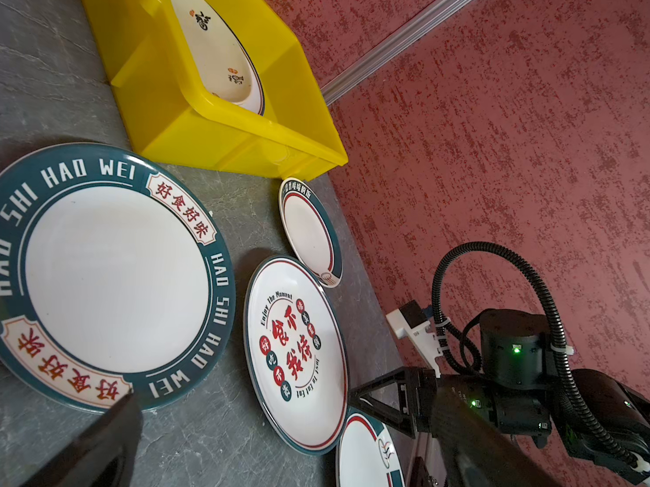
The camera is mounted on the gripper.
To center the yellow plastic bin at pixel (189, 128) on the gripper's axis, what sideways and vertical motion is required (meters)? It's 0.08 m to the left and 0.05 m up in the gripper's frame.
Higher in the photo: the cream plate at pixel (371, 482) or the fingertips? In the photo, the fingertips appear higher than the cream plate at pixel (371, 482).
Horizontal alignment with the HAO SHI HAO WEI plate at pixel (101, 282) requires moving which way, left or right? I'm going with left.
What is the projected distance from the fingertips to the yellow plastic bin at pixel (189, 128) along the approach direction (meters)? Approx. 0.20 m.
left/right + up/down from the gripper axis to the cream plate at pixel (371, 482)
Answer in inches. The sideways and vertical offset from the gripper's axis to the cream plate at pixel (371, 482) is 4 in to the right and 14 in down.
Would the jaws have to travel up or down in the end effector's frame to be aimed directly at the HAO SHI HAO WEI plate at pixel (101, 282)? Shift down.
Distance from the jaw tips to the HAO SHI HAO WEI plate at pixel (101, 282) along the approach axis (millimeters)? Around 106 mm to go.
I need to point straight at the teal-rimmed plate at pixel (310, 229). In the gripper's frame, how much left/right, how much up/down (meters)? The in-plane displacement from the gripper axis to the teal-rimmed plate at pixel (310, 229) amounts to 0.04 m to the right and 0.13 m down.
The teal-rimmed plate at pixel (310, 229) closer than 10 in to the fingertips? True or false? false
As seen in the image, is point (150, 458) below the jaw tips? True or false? True.
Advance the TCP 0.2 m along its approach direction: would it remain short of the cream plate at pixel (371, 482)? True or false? false
